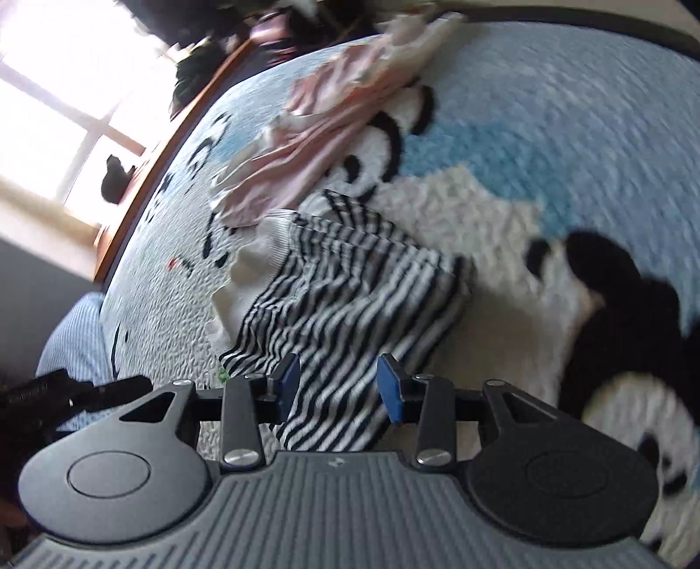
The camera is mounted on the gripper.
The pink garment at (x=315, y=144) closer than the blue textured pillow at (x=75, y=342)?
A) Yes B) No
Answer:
A
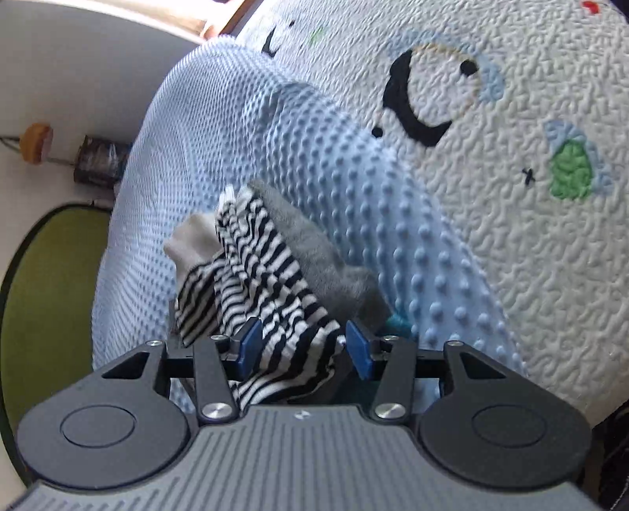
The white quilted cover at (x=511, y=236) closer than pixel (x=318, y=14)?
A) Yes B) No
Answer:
A
